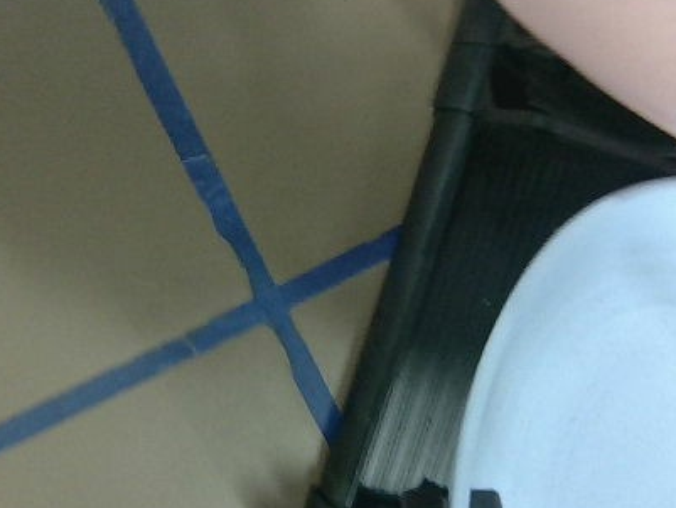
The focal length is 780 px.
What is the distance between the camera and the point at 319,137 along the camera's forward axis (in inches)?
10.94

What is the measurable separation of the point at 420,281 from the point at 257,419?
0.259 feet

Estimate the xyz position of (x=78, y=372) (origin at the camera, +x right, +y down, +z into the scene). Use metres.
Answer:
(-0.088, 0.040, 0.273)

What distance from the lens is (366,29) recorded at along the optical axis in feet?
0.902

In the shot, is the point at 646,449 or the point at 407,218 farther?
the point at 407,218

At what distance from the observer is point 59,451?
276mm

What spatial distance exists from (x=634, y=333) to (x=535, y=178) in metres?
0.102

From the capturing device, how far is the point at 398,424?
0.284 metres

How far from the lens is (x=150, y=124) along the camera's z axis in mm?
265

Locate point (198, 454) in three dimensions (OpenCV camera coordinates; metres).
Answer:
(-0.051, 0.073, 0.287)

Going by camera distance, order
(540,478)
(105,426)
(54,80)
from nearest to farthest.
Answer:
(540,478) → (54,80) → (105,426)

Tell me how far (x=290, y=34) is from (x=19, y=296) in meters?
0.126

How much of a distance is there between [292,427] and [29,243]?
112 millimetres

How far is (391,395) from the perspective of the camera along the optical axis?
28.1 centimetres

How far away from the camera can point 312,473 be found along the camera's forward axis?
29.6cm

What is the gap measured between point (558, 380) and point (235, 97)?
149mm

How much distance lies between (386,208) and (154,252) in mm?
83

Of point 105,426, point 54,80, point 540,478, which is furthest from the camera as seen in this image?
point 105,426

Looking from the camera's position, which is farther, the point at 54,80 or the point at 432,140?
the point at 432,140

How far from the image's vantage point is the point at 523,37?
0.267m

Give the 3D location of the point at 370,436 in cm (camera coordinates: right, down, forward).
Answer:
(1.2, 6.6, 28.3)

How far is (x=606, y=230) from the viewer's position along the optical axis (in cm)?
18.1

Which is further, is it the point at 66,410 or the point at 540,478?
the point at 66,410
